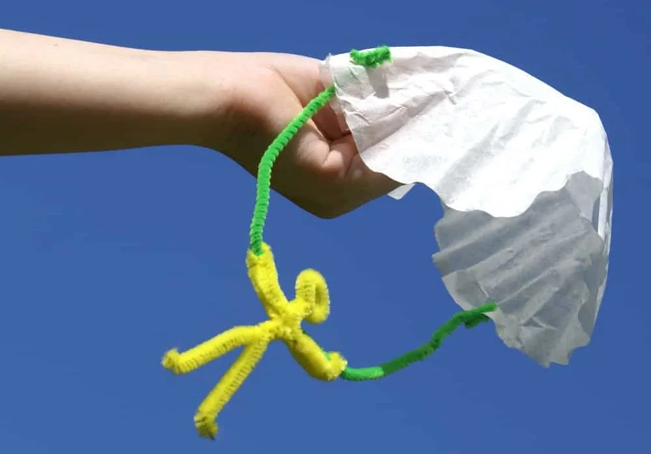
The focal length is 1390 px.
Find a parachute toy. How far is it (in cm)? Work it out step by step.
Position in the image: (484, 193)
Opposite edges: (165, 365), (601, 124)
Size in the image = √((601 − 165)² + (365 − 124)²) = 498 px
True size ≈ 25.0 cm
Distance = focal length × true size ÷ size in the image = 1390 × 25.0 ÷ 498 = 69.8 cm
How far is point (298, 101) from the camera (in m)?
0.705
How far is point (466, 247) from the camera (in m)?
0.824
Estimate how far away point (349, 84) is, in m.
0.691
